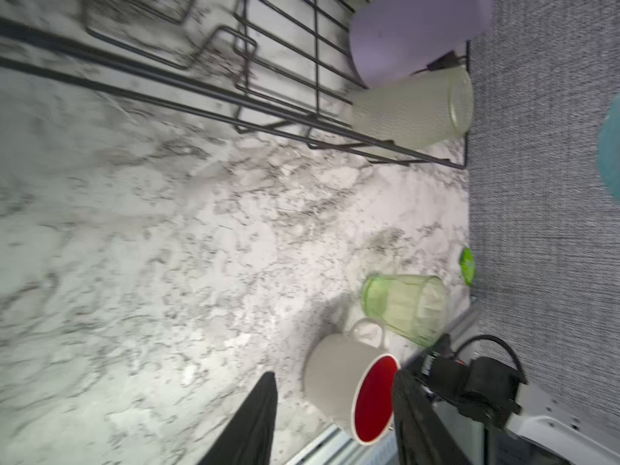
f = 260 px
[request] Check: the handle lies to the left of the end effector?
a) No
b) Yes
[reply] a)
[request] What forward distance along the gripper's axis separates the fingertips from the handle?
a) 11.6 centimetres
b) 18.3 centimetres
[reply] b)
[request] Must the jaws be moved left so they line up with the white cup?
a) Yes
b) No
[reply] b)
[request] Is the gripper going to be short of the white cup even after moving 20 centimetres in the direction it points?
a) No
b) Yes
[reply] a)
